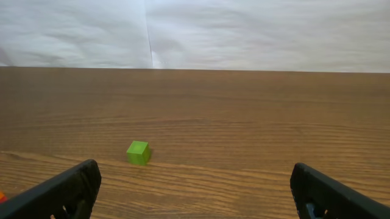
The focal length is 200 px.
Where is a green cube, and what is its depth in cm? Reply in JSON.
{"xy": [138, 151], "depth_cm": 31.4}
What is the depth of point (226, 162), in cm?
32.1
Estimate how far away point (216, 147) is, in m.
0.348
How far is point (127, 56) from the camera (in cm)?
64.6
